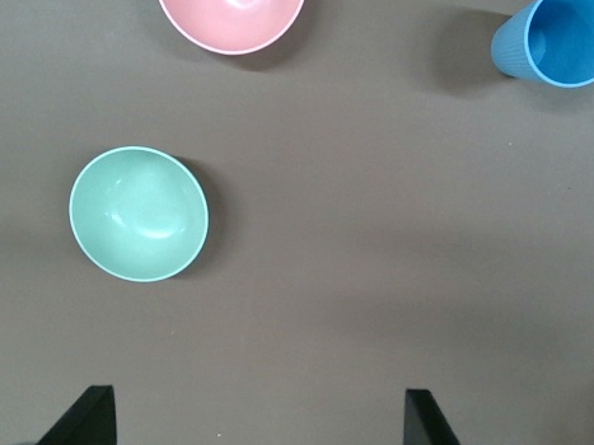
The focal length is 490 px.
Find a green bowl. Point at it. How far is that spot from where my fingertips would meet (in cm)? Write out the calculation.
Where the fingertips would meet: pixel (264, 399), depth ≈ 16.4 cm
Green bowl: pixel (138, 214), depth ≈ 52.8 cm
Ahead = object depth − fingertip depth = 52.8 − 16.4 = 36.4 cm
Right of the fingertips ≈ -16.0 cm
Down from the fingertips ≈ -6.7 cm
Distance = √(ahead² + right² + down²) = √(36.4² + (-16.0)² + (-6.7)²) = 40.3 cm
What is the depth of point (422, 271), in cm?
54.2
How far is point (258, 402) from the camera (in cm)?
58.1
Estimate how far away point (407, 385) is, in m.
0.574
